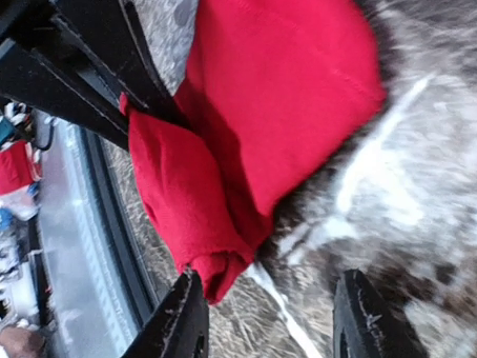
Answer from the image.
| gap fingertips the red fabric at (283,82) (cm) | 5.6 |
